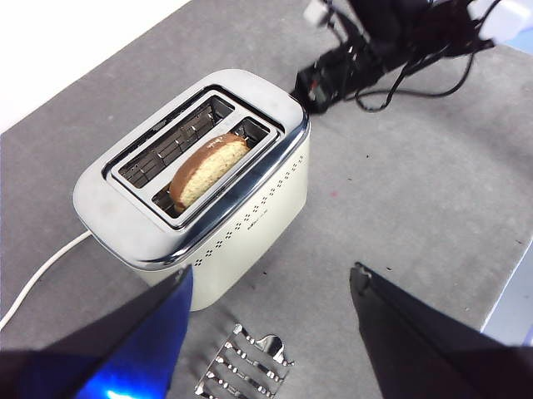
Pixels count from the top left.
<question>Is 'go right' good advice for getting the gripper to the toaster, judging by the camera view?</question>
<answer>no</answer>
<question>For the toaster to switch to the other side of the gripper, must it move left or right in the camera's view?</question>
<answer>right</answer>
